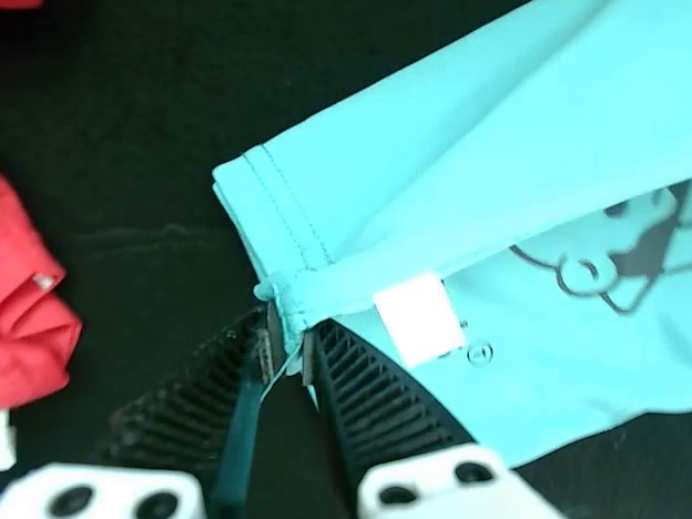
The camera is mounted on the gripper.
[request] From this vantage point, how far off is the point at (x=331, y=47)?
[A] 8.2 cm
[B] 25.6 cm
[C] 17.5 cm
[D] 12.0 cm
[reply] C
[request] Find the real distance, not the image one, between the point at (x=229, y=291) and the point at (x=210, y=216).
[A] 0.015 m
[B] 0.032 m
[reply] B
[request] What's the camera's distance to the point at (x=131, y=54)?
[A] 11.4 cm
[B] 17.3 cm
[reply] B
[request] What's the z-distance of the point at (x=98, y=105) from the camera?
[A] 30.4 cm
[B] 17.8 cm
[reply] B
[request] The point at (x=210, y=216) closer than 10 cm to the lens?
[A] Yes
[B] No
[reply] B
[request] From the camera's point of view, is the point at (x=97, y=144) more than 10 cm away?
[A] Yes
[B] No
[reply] A
